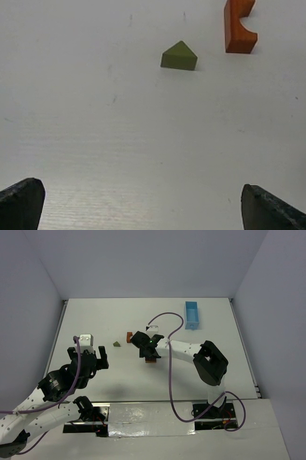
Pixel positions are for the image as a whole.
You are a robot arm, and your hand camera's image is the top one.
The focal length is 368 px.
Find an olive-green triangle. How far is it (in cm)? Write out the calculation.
Location: (179, 57)
Endpoints: (163, 53), (197, 57)
Span in pixels = √((197 - 163)² + (57 - 53)²) = 34 px
True span ≈ 3.6 cm
Distance = focal length × true span / span in pixels = 368 × 3.6 / 34 = 39.0 cm
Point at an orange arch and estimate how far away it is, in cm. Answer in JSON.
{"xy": [240, 24], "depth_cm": 40.3}
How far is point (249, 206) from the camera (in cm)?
13.8
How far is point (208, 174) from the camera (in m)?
0.388
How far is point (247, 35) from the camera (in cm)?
40.0
